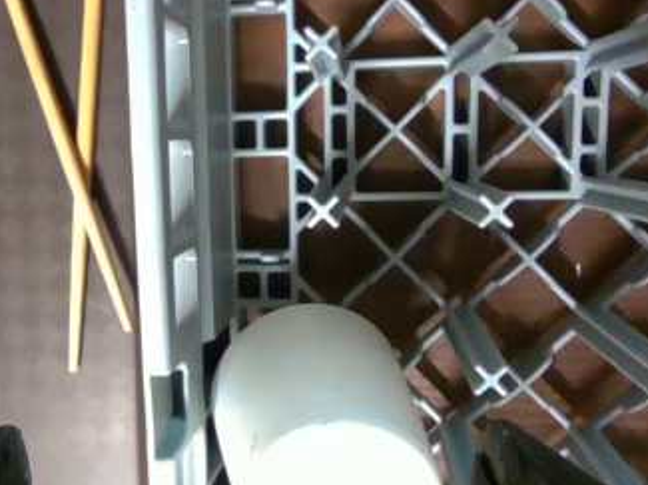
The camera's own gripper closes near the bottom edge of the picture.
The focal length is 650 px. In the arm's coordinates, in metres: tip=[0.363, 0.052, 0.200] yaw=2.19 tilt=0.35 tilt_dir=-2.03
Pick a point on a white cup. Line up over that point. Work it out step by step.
White cup: at (320, 434)
Spot straight below the gripper: (320, 268)
Gap right in the image ≈ 0.007 m
Gap up in the image ≈ -0.028 m
Image right, in the arm's axes = (cos(yaw), sin(yaw)) = (cos(2.19), sin(2.19)) = (-0.580, 0.814)
Image up, in the arm's axes = (-sin(yaw), cos(yaw)) = (-0.814, -0.580)
Move = gap right × image right + gap up × image up = 0.007 × (-0.580, 0.814) + (-0.028) × (-0.814, -0.580) = (0.019, 0.022) m
Goal = tip + move = (0.363, 0.052) + (0.019, 0.022) = (0.382, 0.074) m
Distance to move = √(0.019² + 0.022²) = 0.029 m
Lined up before the move (within 0.02 m)? 0.029 ≥ 0.02, so no
